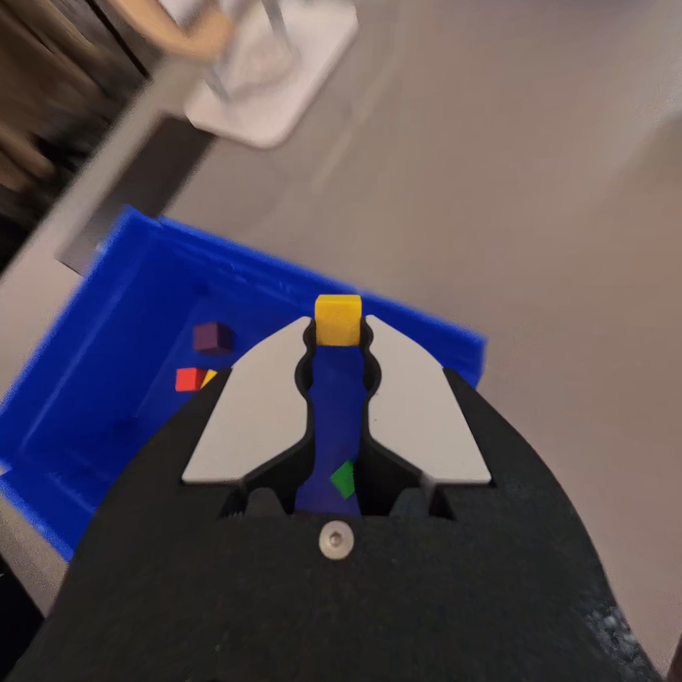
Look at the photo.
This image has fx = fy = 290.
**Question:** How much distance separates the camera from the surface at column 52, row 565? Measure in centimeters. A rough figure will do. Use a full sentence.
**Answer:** The camera is separated from the surface at column 52, row 565 by 27 cm.

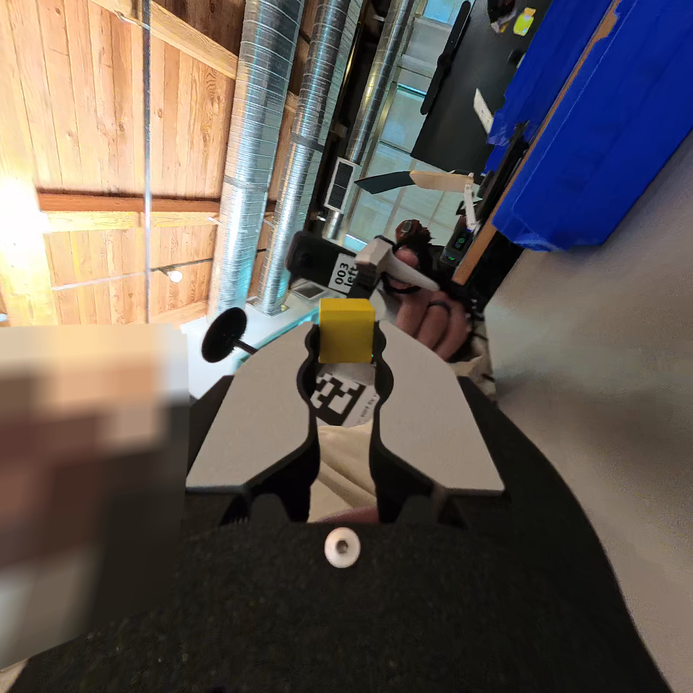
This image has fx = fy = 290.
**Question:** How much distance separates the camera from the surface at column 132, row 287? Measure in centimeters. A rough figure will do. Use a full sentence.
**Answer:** The camera is separated from the surface at column 132, row 287 by 289 cm.

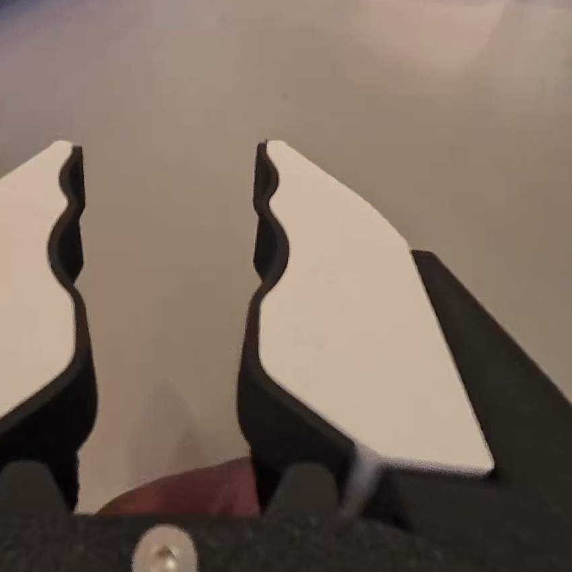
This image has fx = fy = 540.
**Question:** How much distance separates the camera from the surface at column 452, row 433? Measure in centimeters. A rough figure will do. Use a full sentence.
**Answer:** The camera is separated from the surface at column 452, row 433 by 7 cm.

